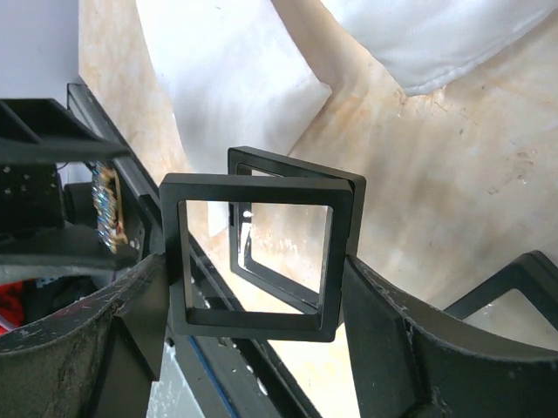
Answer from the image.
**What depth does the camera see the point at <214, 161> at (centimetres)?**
22.0 cm.

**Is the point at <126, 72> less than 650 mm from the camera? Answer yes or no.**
Yes.

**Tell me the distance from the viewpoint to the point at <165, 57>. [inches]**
8.1 in.

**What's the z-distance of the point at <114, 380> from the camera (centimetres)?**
8.4 cm.

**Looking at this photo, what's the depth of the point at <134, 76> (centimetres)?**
41.7 cm.

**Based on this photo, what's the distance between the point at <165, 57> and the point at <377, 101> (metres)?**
0.118 m.

